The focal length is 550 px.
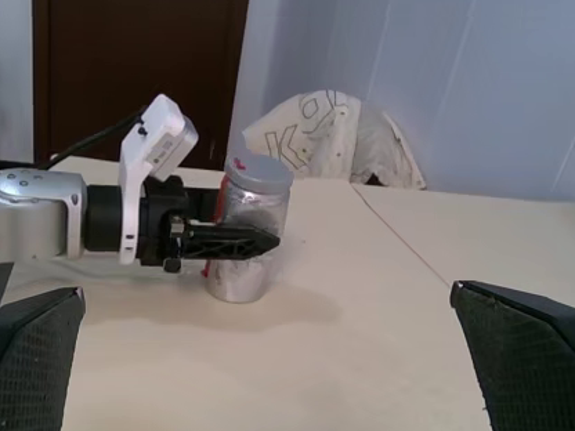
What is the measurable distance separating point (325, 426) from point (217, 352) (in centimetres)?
8.9

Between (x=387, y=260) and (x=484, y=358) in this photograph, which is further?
(x=387, y=260)

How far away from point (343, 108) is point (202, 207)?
108.4 cm

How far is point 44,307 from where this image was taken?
0.084 metres

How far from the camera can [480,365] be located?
0.317ft

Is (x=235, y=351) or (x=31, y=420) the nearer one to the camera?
(x=31, y=420)

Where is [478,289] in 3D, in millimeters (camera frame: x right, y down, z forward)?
(34, 13, 99)

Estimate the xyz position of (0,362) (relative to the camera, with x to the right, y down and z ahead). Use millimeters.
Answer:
(-36, 18, 64)

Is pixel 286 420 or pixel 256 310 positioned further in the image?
pixel 256 310

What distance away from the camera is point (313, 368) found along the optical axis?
14.75 inches

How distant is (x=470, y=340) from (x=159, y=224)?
0.951ft

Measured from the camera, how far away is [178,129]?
34.7 centimetres

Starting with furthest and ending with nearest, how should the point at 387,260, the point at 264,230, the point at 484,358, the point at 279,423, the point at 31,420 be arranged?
the point at 387,260 > the point at 264,230 > the point at 279,423 > the point at 484,358 > the point at 31,420

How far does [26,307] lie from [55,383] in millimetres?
13

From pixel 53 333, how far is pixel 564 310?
0.078m

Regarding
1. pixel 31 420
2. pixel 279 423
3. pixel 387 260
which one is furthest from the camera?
pixel 387 260

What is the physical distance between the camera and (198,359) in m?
0.356

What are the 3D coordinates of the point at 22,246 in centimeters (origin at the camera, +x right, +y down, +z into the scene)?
(-16.8, 1.9, 33.4)

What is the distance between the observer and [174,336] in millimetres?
373

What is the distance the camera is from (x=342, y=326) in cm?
43.2

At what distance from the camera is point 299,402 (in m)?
0.339

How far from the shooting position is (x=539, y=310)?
0.272 feet

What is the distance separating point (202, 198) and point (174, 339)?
0.345 ft
